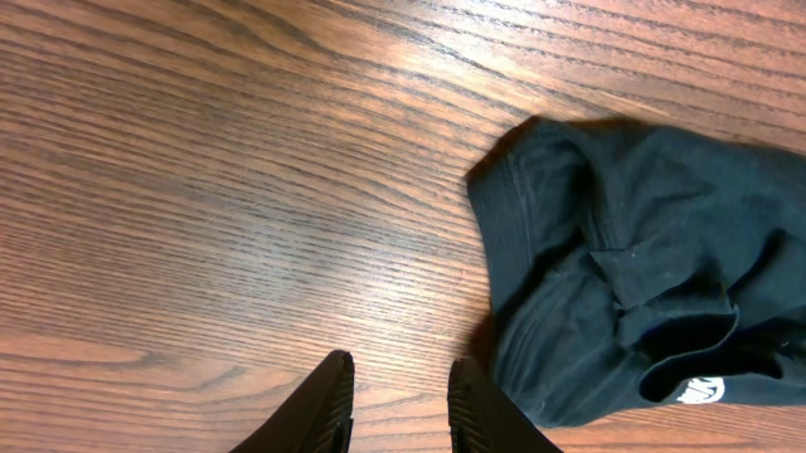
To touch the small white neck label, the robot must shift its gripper 154 mm right, 95 mm down and 79 mm forward.
